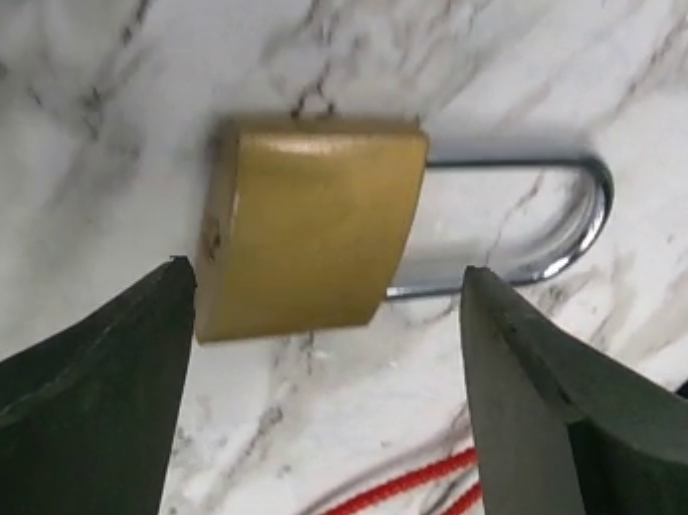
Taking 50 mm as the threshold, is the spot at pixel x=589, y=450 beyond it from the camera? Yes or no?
Yes.
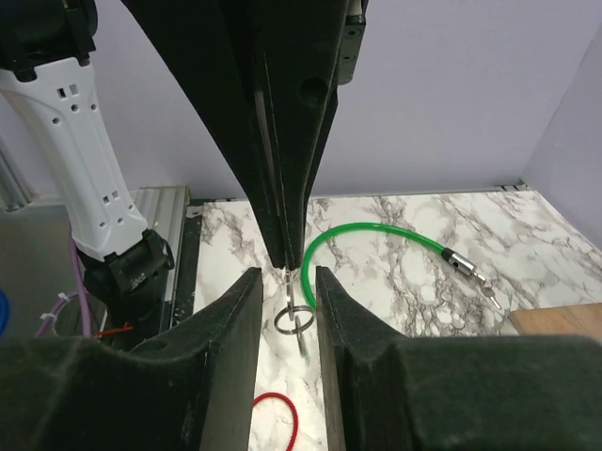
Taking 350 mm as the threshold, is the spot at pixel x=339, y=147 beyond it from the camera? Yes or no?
Yes.
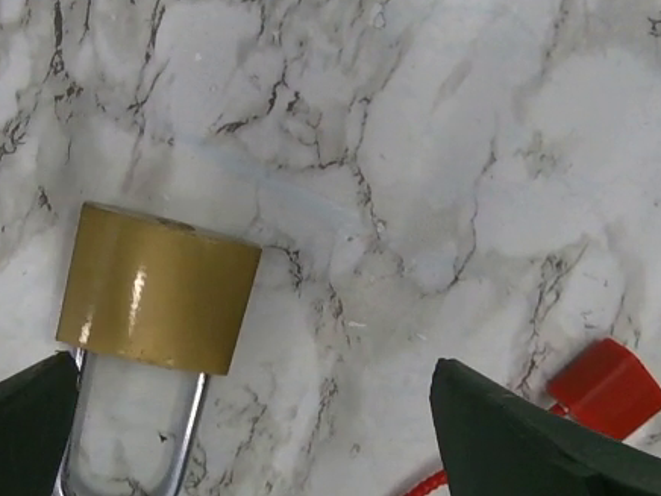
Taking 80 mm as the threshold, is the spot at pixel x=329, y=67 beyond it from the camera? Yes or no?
Yes.
